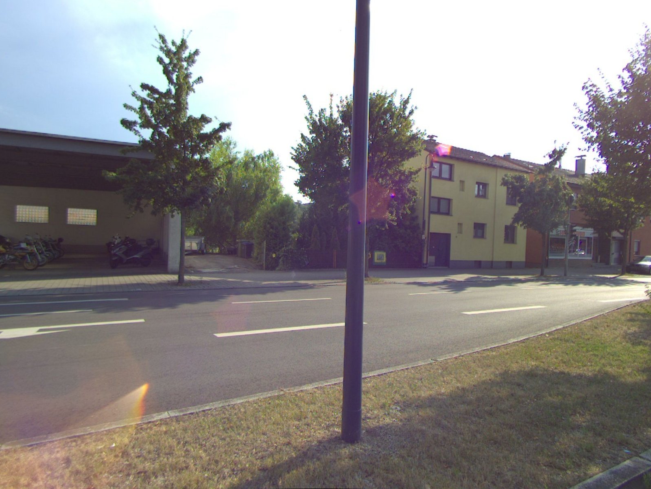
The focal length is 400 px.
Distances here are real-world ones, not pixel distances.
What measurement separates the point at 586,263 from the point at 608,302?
2876cm

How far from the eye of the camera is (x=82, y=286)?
39.8 feet

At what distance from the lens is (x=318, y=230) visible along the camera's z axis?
87.7 ft

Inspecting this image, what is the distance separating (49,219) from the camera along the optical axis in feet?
102

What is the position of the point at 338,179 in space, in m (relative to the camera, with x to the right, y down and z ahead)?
(0.53, -2.62, 16.93)

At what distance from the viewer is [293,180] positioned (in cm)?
1783

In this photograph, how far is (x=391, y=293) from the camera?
41.4ft

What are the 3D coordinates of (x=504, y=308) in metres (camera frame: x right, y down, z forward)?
(4.38, 1.50, 9.83)

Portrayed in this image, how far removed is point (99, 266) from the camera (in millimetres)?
17478

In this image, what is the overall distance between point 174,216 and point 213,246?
11204mm

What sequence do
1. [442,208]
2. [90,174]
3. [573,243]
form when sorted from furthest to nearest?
1. [573,243]
2. [442,208]
3. [90,174]

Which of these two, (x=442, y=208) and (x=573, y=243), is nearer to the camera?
(x=442, y=208)

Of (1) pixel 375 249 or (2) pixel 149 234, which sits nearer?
(1) pixel 375 249

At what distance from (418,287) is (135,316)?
31.6 ft

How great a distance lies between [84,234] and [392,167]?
1045 inches

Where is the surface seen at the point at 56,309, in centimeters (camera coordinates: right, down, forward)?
(-560, 130, 829)

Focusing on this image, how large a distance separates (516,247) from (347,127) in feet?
103

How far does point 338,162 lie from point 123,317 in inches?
455

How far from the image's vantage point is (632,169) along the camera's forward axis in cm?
666

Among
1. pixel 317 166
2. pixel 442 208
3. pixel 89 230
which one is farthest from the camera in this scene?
pixel 89 230

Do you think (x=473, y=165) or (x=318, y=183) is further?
(x=473, y=165)

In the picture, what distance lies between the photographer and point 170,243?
17230 millimetres

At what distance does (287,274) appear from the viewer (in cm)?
1787
